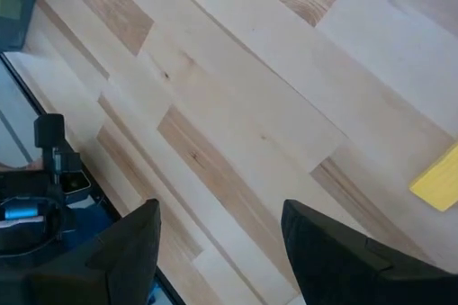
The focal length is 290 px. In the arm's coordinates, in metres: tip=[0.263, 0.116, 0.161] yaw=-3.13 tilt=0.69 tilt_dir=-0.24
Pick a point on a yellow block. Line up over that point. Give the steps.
Yellow block: pixel (450, 178)
Where the gripper would land: (336, 155)
Error right in the image ≈ 0.072 m
Error up in the image ≈ -0.006 m
Image right, in the arm's axes = (cos(yaw), sin(yaw)) = (cos(-3.13), sin(-3.13)) = (-1.000, -0.012)
Image up, in the arm's axes = (-sin(yaw), cos(yaw)) = (0.012, -1.000)
Move = error right × image right + error up × image up = 0.072 × (-1.000, -0.012) + (-0.006) × (0.012, -1.000) = (-0.072, 0.005) m
New position = tip + move = (0.263, 0.116) + (-0.072, 0.005) = (0.191, 0.121) m
Distance to move = √((-0.072)² + 0.005²) = 0.072 m
Already lined up (within 0.02 m)? 0.072 ≥ 0.02, so no
